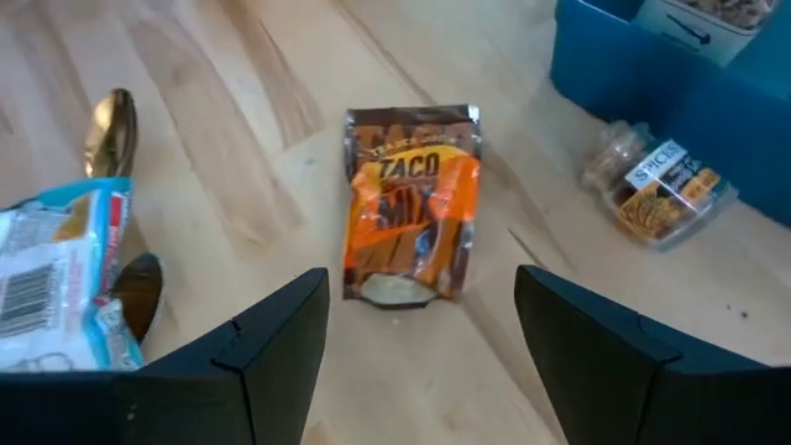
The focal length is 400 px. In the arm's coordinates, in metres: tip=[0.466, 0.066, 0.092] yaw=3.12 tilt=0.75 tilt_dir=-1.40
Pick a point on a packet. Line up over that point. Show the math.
Packet: at (410, 203)
Going straight down, the gripper lands at: (452, 329)
Error right in the image ≈ -0.016 m
Error up in the image ≈ 0.058 m
Image right, in the arm's axes = (cos(yaw), sin(yaw)) = (cos(3.12), sin(3.12)) = (-1.000, 0.022)
Image up, in the arm's axes = (-sin(yaw), cos(yaw)) = (-0.022, -1.000)
Move = error right * image right + error up * image up = -0.016 * (-1.000, 0.022) + 0.058 * (-0.022, -1.000) = (0.015, -0.058) m
Goal = tip + move = (0.466, 0.066) + (0.015, -0.058) = (0.481, 0.008) m
Distance to move = sqrt(0.015^2 + (-0.058)^2) = 0.060 m
Lined up already (within 0.02 m)? 0.060 >= 0.02, so no
